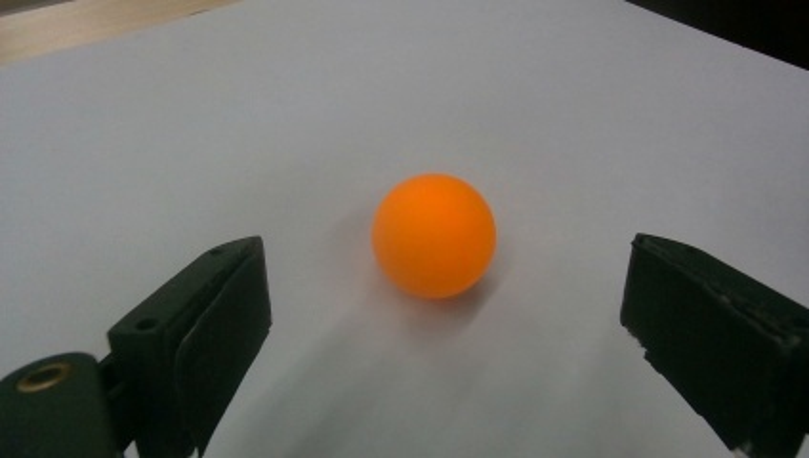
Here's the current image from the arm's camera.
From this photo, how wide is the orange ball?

1.5 inches

